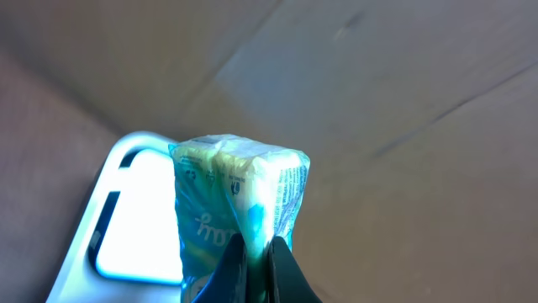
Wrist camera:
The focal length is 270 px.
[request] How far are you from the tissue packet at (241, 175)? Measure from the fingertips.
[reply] About 32 mm.
